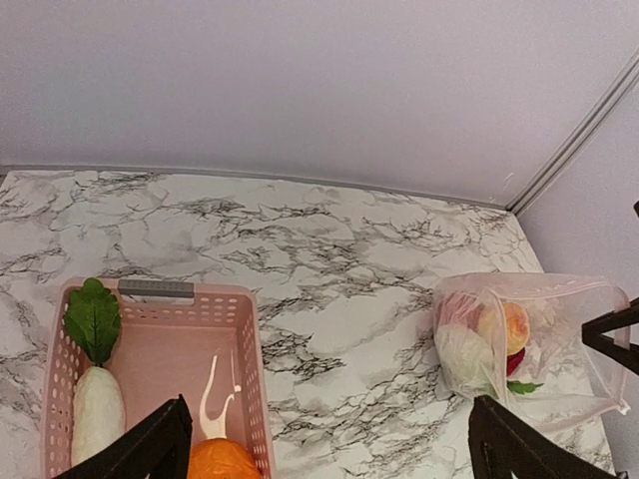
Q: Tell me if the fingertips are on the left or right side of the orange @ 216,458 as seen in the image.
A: right
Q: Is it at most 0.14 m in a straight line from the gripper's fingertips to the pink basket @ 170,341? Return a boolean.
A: False
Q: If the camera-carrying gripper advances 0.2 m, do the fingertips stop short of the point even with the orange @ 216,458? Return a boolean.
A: False
